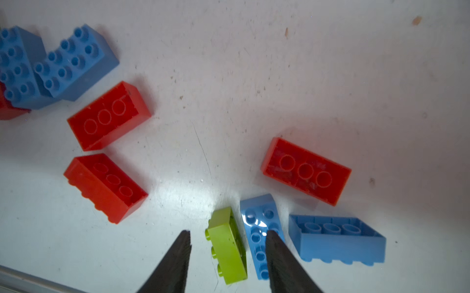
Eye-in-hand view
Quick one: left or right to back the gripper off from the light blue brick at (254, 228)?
left
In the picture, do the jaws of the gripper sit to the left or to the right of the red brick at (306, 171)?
left
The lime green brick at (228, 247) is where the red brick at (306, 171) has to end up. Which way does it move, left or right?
left
